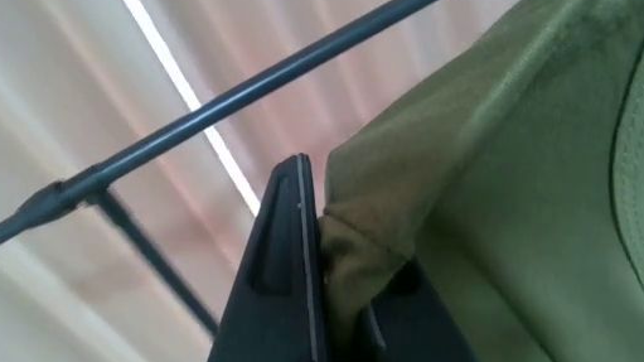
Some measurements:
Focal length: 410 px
Is it the case that the spot at pixel x=5, y=85 lies farther from the camera than the spot at pixel x=44, y=332?
a) Yes
b) No
=> b
Depth-wise, which is further back, the spot at pixel x=9, y=347 or the spot at pixel x=116, y=106?
a) the spot at pixel x=116, y=106
b) the spot at pixel x=9, y=347
=> b
How far off is the spot at pixel x=48, y=3 from whoever took this picture?
a) 47.7 centimeters
b) 92.8 centimeters
c) 24.5 centimeters
d) 12.6 centimeters
=> a
Measure the spot at pixel x=5, y=85 to the spot at pixel x=145, y=206, straight line.
a) 49.9 centimeters
b) 25.0 centimeters
c) 12.5 centimeters
d) 6.3 centimeters
=> b
Guess how far the spot at pixel x=145, y=206 is from the lens.
a) 63.4 centimeters
b) 38.1 centimeters
=> a
Estimate the distance from the camera to the spot at pixel x=192, y=71.
a) 12.9 centimeters
b) 57.0 centimeters
c) 27.1 centimeters
=> b
